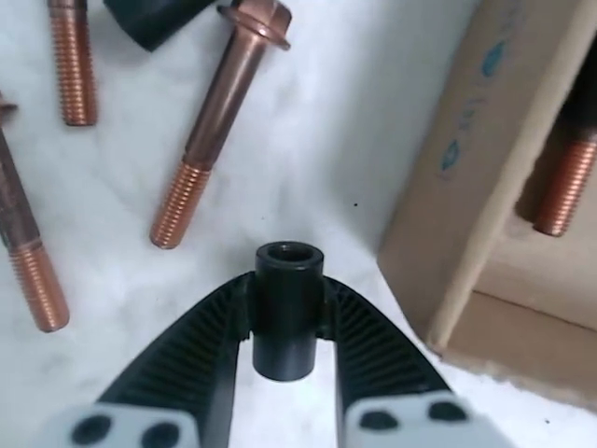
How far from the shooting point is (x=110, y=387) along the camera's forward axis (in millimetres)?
84

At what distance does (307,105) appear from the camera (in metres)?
0.125

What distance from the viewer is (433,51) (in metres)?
0.122

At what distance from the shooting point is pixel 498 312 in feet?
0.415

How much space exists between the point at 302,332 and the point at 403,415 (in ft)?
0.158

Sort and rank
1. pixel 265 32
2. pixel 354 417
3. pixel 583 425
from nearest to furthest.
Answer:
pixel 354 417, pixel 265 32, pixel 583 425

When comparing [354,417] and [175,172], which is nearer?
[354,417]

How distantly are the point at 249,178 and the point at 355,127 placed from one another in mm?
36

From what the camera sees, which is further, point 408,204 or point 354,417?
point 408,204

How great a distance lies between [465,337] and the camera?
100 mm

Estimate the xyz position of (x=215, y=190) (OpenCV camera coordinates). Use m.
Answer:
(-0.028, -0.010, 0.132)

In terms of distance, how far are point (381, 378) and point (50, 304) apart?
104 mm

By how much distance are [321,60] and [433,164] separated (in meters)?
0.044

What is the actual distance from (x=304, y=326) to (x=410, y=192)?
0.050m

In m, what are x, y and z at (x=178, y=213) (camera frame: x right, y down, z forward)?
(-0.038, -0.003, 0.125)

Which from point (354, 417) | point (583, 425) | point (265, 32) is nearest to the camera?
point (354, 417)

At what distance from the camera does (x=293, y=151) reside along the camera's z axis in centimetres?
12.9

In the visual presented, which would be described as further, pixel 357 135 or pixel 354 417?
pixel 357 135

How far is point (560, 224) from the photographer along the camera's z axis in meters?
0.125

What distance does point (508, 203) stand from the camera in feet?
0.260

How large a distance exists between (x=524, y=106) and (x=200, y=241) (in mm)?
98

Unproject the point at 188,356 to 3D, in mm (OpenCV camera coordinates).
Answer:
(-26, 29, 95)

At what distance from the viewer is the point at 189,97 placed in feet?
0.409
